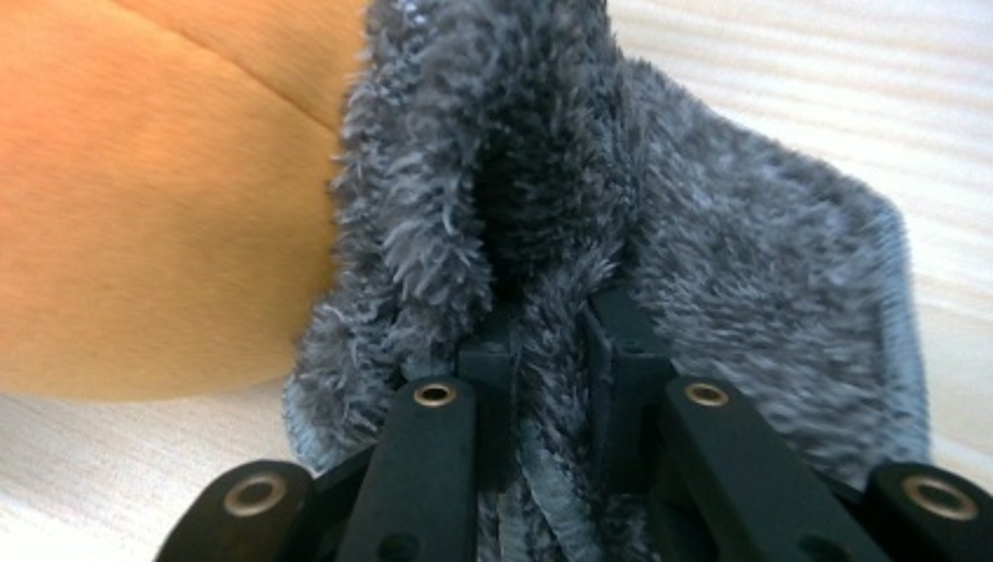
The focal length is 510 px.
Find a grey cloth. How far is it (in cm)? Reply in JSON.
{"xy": [703, 235], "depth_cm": 10.9}
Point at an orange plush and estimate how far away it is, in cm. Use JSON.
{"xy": [151, 200], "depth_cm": 8.2}
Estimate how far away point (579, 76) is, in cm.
8.3
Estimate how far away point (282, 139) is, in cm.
9.1
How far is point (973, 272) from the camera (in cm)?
12.3
